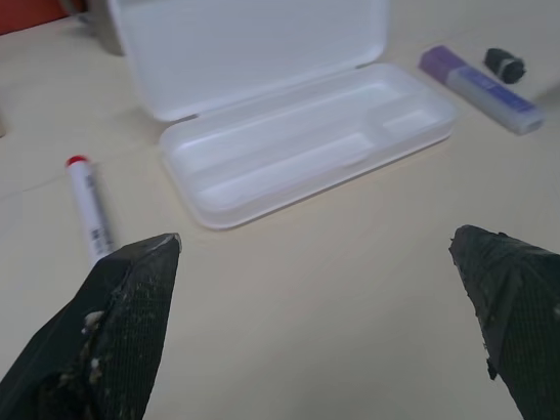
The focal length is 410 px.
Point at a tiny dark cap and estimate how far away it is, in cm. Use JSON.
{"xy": [505, 65], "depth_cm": 35.5}
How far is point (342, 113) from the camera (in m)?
0.320
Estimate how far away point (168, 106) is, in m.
0.296
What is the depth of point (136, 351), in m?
0.071
